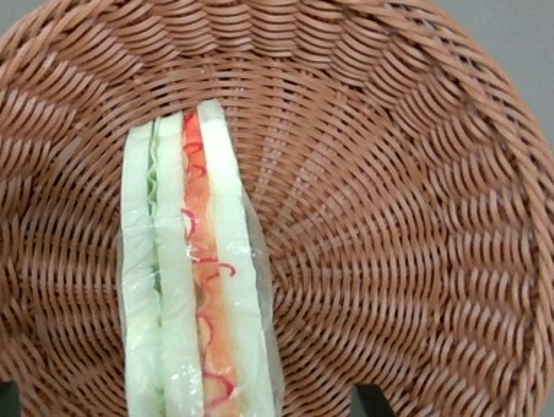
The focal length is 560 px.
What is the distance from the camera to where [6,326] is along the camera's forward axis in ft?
0.90

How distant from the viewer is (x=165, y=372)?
0.595 feet

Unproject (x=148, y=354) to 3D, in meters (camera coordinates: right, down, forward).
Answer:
(-0.044, 0.049, 0.186)

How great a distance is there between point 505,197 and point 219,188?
12.8 centimetres

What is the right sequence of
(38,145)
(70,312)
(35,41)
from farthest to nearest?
(70,312)
(38,145)
(35,41)

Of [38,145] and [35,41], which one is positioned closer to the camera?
[35,41]

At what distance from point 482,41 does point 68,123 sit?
0.21m

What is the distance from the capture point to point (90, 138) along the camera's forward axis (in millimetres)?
270

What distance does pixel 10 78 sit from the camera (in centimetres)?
22.2

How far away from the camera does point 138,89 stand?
0.878ft

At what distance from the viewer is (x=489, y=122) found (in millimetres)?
243

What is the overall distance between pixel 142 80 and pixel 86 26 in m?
0.05

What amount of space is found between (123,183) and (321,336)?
0.429ft

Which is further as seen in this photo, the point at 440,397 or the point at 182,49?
the point at 440,397

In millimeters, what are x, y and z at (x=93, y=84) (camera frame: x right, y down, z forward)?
(-87, -58, 258)

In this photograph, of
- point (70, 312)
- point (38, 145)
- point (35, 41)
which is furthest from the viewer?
point (70, 312)

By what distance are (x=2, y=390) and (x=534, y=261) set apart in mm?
219

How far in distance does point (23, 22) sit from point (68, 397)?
18.9cm

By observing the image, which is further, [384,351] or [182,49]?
[384,351]

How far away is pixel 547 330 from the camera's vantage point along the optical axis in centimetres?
25.6

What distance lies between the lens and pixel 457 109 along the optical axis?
0.820 feet

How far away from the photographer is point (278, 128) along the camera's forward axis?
273 millimetres

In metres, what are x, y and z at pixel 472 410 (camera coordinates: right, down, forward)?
(0.092, 0.096, 0.272)
